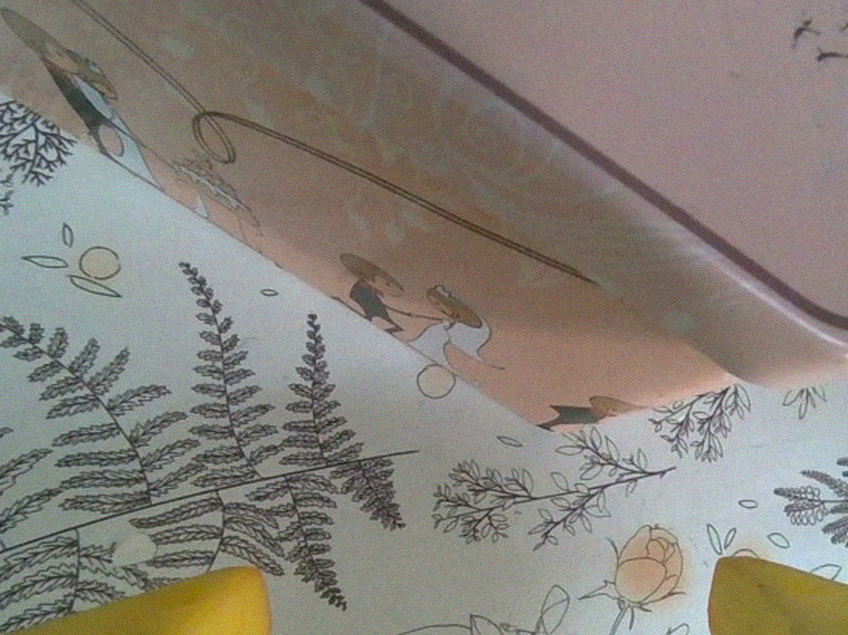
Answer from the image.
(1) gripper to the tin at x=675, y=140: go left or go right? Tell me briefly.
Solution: Right, judging by the image.
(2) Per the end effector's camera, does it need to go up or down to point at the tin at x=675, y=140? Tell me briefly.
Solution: Move up in the image.
